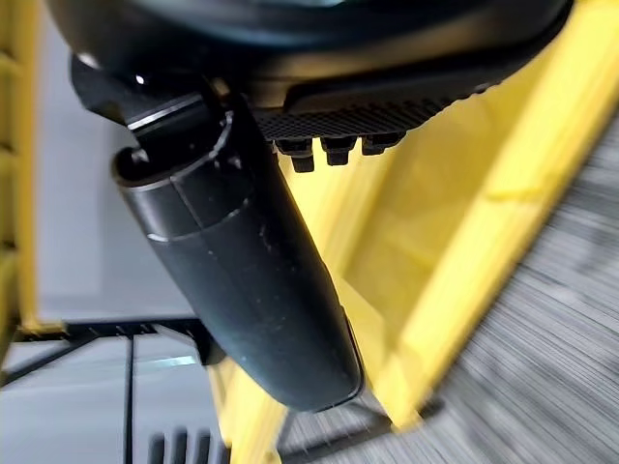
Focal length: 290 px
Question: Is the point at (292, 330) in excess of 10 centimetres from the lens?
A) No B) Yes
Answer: A

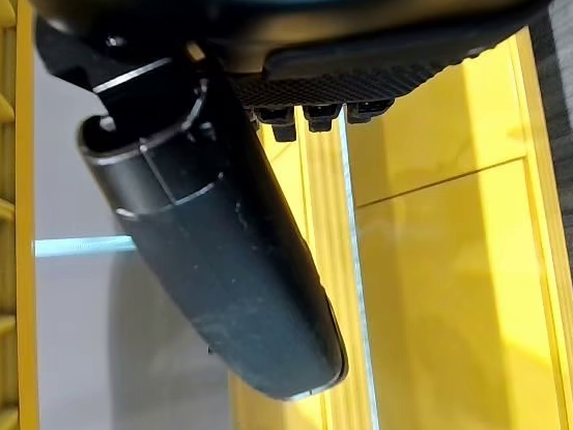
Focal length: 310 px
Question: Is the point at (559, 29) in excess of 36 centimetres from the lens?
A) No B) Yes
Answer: B

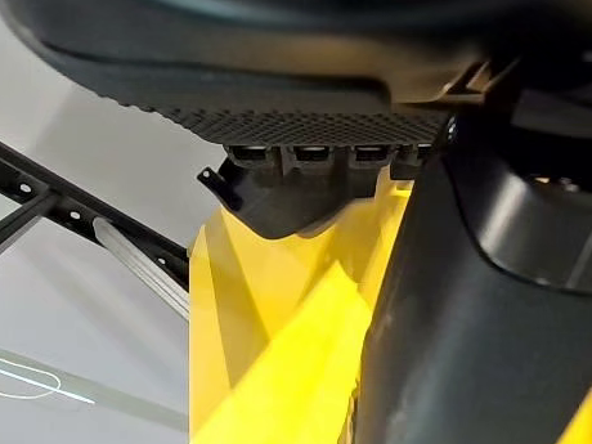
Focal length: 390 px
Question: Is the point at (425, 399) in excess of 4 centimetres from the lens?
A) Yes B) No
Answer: A

